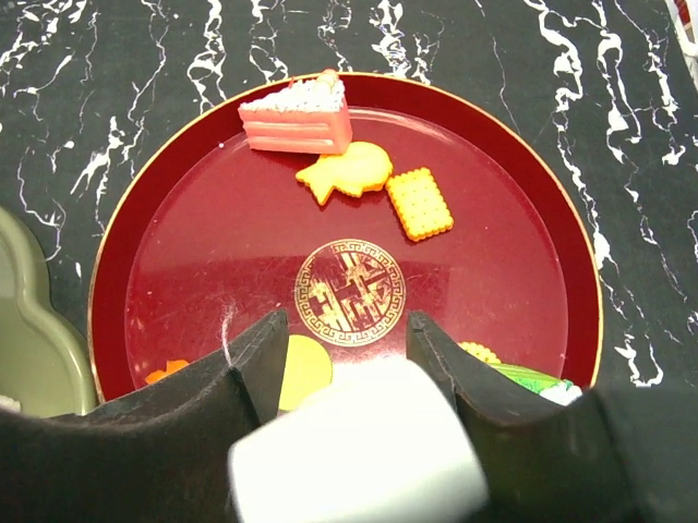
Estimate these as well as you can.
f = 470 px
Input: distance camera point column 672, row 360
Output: 0.291 m
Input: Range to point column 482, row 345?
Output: 0.287 m
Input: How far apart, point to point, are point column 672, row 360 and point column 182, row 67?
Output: 0.400 m
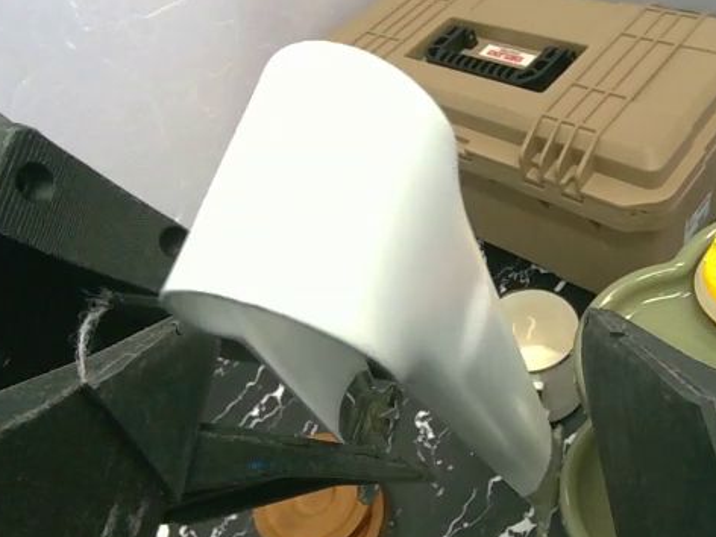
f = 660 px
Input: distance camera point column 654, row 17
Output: 0.576 m
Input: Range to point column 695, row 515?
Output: 0.085 m
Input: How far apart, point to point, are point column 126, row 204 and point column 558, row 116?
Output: 0.447 m
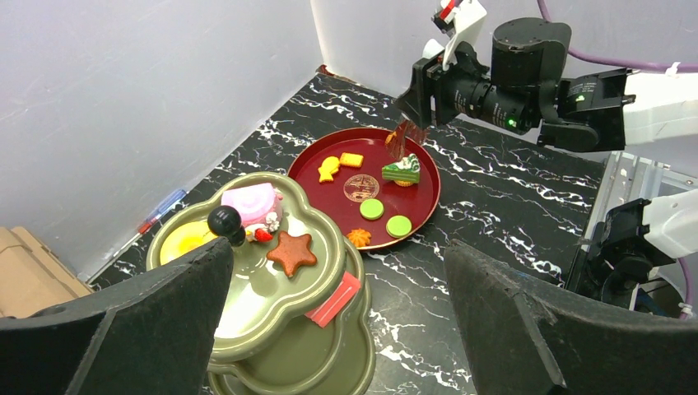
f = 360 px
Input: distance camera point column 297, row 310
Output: 0.327 m
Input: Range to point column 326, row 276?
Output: 0.341 m
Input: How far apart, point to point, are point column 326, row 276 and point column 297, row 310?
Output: 0.041 m
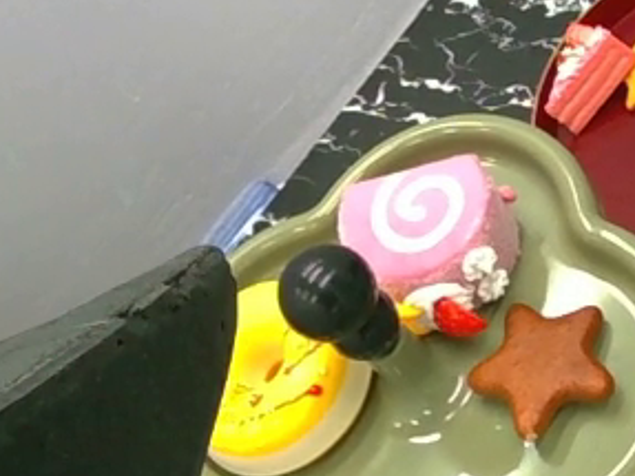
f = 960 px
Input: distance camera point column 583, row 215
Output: 0.325 m
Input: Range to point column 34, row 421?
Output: 0.099 m
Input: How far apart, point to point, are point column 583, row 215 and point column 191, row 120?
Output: 0.462 m
